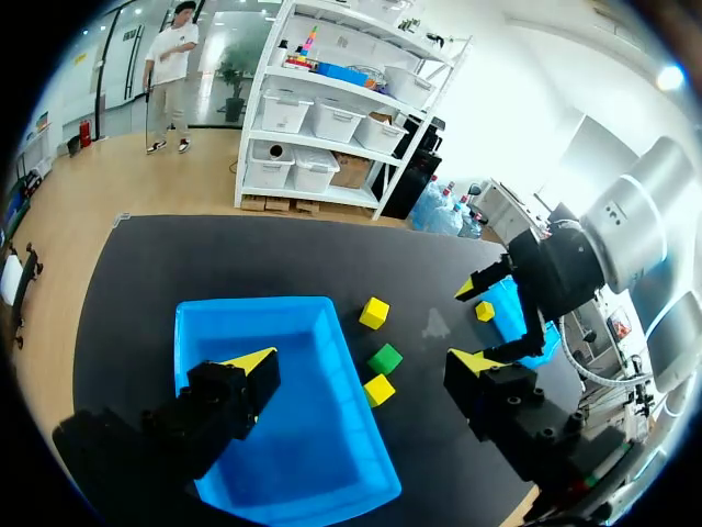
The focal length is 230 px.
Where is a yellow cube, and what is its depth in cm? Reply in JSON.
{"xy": [374, 315], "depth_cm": 31.7}
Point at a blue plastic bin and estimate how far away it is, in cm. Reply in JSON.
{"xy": [500, 295], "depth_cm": 44.3}
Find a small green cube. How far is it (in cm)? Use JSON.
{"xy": [386, 359], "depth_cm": 27.9}
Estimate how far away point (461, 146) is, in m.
2.097
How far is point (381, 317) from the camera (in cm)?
31.8
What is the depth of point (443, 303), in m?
0.437
